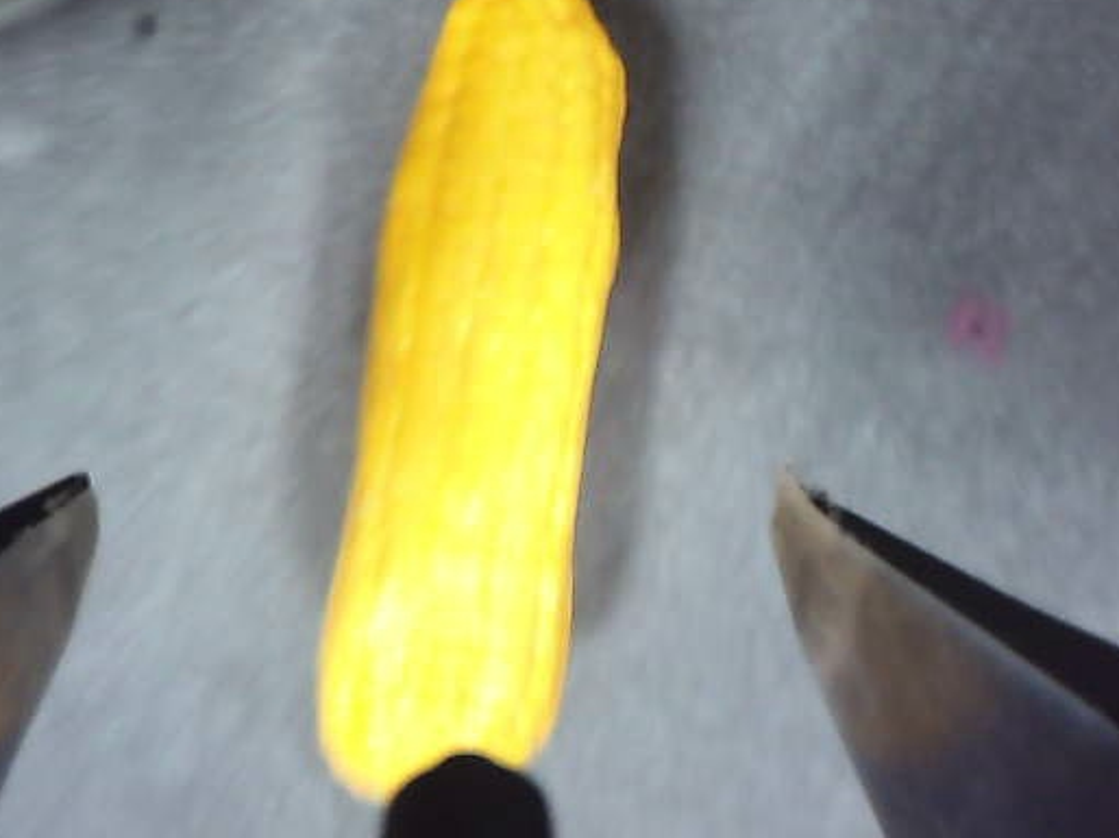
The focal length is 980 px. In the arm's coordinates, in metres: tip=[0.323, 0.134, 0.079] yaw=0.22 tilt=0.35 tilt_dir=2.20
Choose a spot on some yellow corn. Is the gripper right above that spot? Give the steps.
Yellow corn: at (449, 610)
Where the gripper would land: (484, 499)
Error right in the picture ≈ -0.005 m
Error up in the picture ≈ -0.017 m
Picture right, in the arm's axes = (cos(yaw), sin(yaw)) = (cos(0.22), sin(0.22)) = (0.976, 0.218)
Picture up, in the arm's axes = (-sin(yaw), cos(yaw)) = (-0.218, 0.976)
Move = error right · picture right + error up · picture up = -0.005 · (0.976, 0.218) + (-0.017) · (-0.218, 0.976) = (-0.001, -0.018) m
New position = tip + move = (0.323, 0.134) + (-0.001, -0.018) = (0.322, 0.116) m
Distance to move = √((-0.001)² + (-0.018)²) = 0.018 m
Lined up (within 0.02 m)? 0.018 < 0.02, so yes
